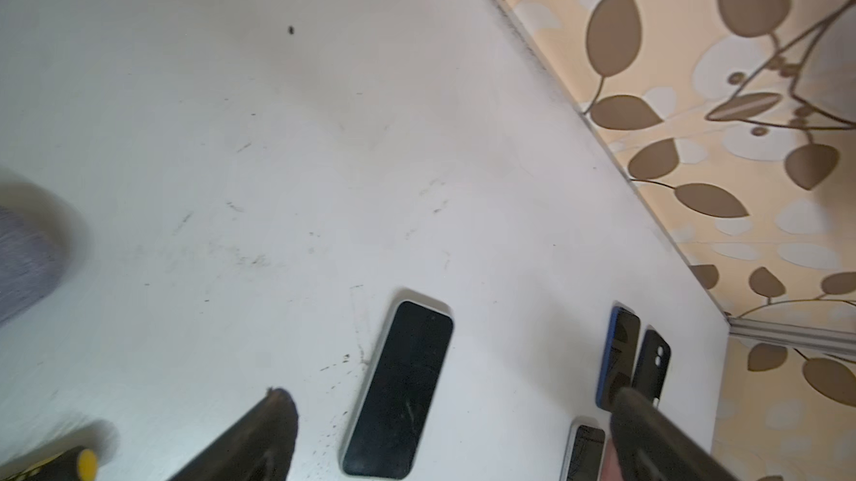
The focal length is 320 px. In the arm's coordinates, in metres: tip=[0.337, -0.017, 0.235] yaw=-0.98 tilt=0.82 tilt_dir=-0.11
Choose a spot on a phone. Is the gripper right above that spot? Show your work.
Phone: pixel (384, 438)
Going straight down, the gripper lands at: (302, 317)
Gap right in the image ≈ 0.076 m
Gap up in the image ≈ -0.110 m
Image right, in the arm's axes = (cos(yaw), sin(yaw)) = (cos(-0.98), sin(-0.98)) = (0.557, -0.830)
Image up, in the arm's axes = (-sin(yaw), cos(yaw)) = (0.830, 0.557)
Move = gap right × image right + gap up × image up = 0.076 × (0.557, -0.830) + (-0.110) × (0.830, 0.557) = (-0.049, -0.124) m
Target = tip + move = (0.337, -0.017) + (-0.049, -0.124) = (0.288, -0.141) m
Length of the move = √((-0.049)² + (-0.124)²) = 0.133 m
Lined up (within 0.02 m)? 0.133 ≥ 0.02, so no
